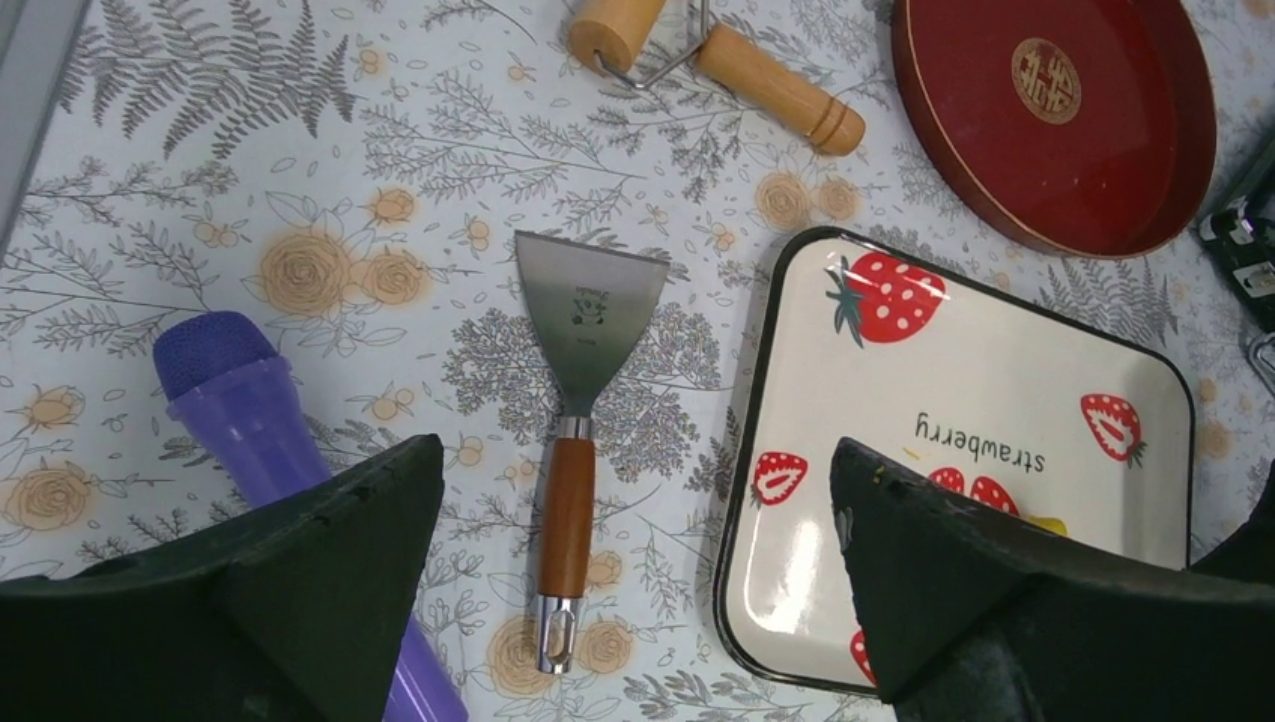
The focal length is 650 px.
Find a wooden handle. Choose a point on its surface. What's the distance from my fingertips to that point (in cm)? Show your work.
Where the fingertips would meet: pixel (631, 449), depth: about 14.9 cm
Wooden handle: pixel (732, 59), depth: about 38.4 cm
Forward = object depth - fingertip depth = 38.4 - 14.9 = 23.5 cm
Right of the fingertips: about 5.7 cm
Down from the fingertips: about -20.3 cm
Distance = sqrt(forward^2 + right^2 + down^2) = sqrt(23.5^2 + 5.7^2 + (-20.3)^2) = 31.6 cm
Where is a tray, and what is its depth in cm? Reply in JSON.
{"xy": [972, 367], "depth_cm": 43.2}
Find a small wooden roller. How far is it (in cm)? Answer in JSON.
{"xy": [776, 83], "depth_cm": 39.1}
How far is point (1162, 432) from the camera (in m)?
0.481
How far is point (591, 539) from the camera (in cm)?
32.3
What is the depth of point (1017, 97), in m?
0.482
